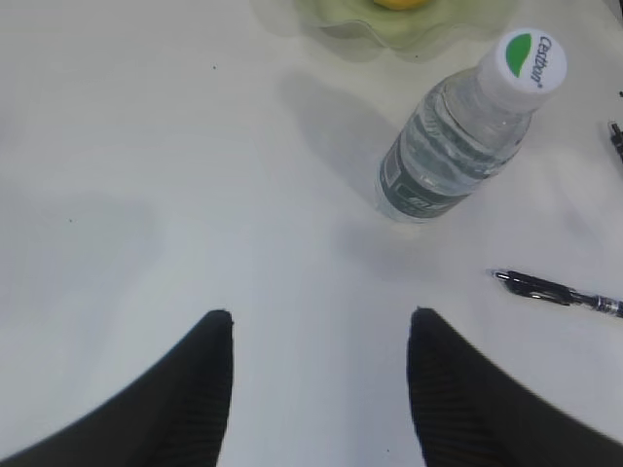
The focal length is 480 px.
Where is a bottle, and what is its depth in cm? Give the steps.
Position in the image: (453, 135)
Endpoints: (431, 89), (506, 164)
Apparent size = sqrt((506 - 431)**2 + (164 - 89)**2) = 106 px
Real size ~ 5.5 cm
Distance = focal length * real size / apparent size = 480 * 5.5 / 106 = 24.9 cm
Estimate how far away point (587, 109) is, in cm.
40.0
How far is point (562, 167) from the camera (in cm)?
38.3
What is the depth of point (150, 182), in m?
0.343
